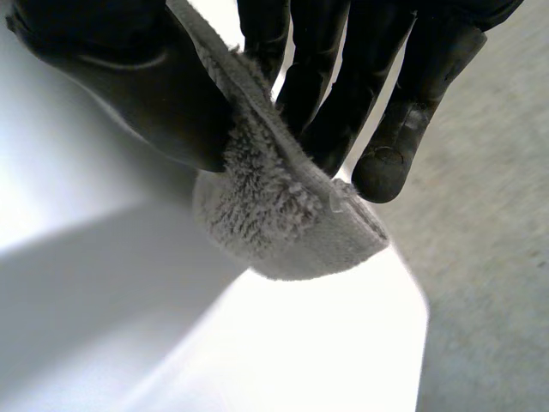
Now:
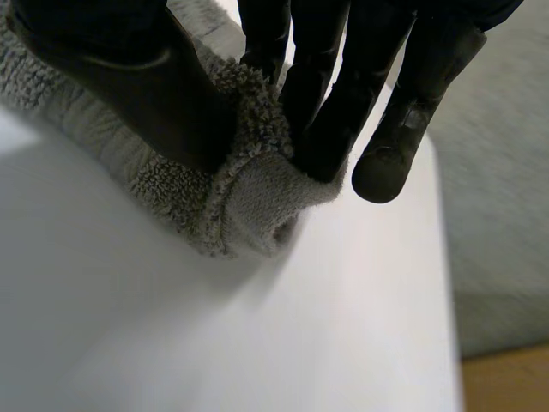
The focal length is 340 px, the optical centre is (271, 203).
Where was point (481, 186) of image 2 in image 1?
[475, 358]
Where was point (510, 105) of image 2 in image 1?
[505, 297]
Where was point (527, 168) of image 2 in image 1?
[518, 355]
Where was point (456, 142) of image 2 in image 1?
[455, 314]
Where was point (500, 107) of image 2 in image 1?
[495, 297]
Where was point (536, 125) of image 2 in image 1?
[527, 321]
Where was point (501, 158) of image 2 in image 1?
[494, 339]
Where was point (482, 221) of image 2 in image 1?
[474, 389]
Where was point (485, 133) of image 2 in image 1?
[481, 314]
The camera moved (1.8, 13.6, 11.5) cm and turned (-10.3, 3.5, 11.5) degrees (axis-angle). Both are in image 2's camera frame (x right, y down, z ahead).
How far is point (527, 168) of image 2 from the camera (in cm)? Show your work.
In image 1: (518, 355)
Lens distortion: small
Without the rotation = (518, 355) rotated by (10.3, -3.5, -11.5) degrees = (494, 238)
Parallax in y = 238 − 168 = 70 px
Pixels from centre = 238 − 203 = 35 px
Depth = (focal length × move down − pixels from centre × move ahead) ÷ parallax = (340 × 13.6 − 35 × 11.5) ÷ 70 = (4624 − 402.5) ÷ 70 = 4221.5 ÷ 70 = 60.3 cm
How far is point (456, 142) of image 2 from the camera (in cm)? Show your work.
In image 1: (455, 314)
Lens distortion: small
Without the rotation = (455, 314) rotated by (10.3, -3.5, -11.5) degrees = (435, 214)
Parallax in y = 214 − 142 = 72 px
Pixels from centre = 214 − 203 = 11 px
Depth = (focal length × move down − pixels from centre × move ahead) ÷ parallax = (340 × 13.6 − 11 × 11.5) ÷ 72 = (4624 − 126.5) ÷ 72 = 4497.5 ÷ 72 = 62.5 cm
